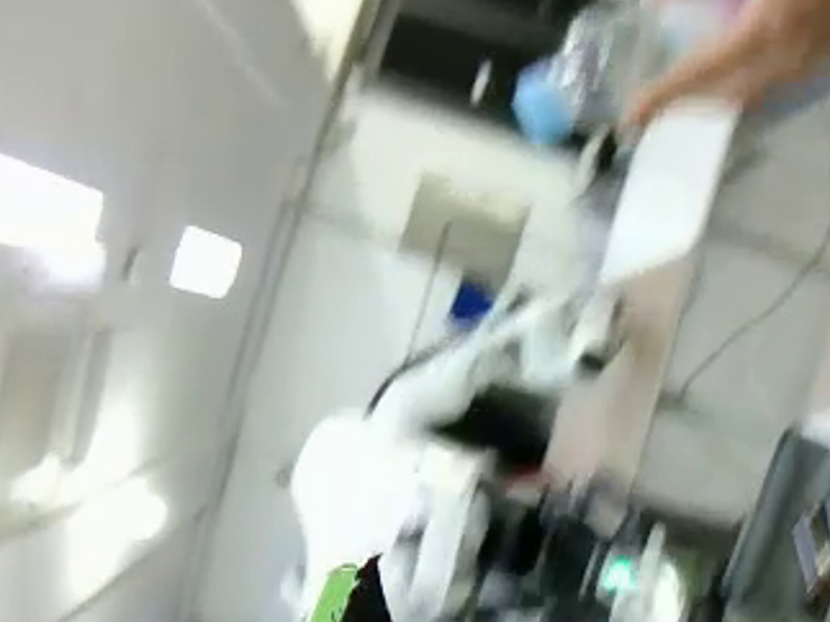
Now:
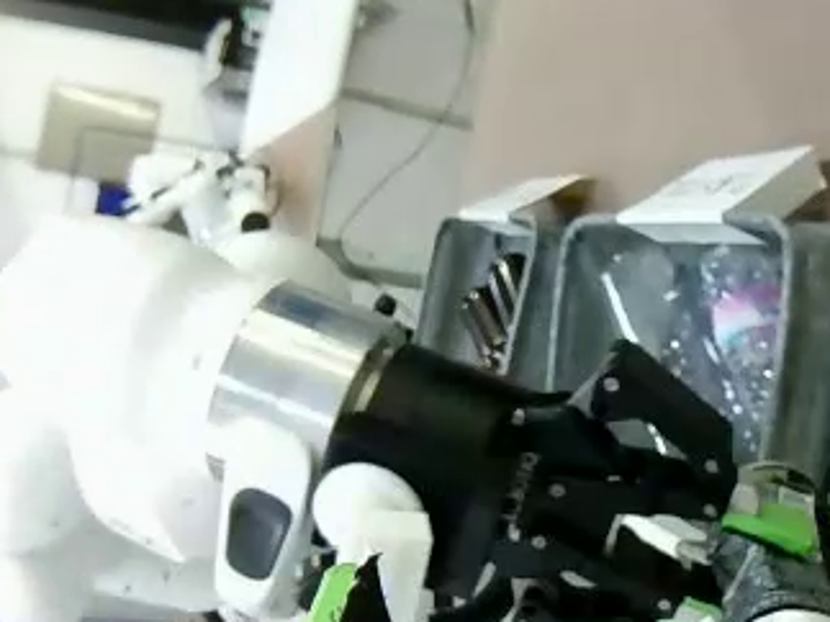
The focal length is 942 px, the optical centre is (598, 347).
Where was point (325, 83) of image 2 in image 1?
[688, 227]
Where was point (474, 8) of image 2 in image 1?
out of view
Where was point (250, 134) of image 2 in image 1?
[610, 261]
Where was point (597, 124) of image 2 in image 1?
out of view
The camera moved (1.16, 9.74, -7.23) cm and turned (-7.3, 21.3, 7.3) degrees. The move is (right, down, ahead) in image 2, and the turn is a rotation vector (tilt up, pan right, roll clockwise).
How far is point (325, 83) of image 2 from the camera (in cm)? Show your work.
Match in image 1: (688, 227)
Lens distortion: too large to triangulate
Depth ≈ 201.7 cm
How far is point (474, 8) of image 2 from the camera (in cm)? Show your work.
Match in image 1: out of view, so can't triangulate
Depth ≈ 352.6 cm
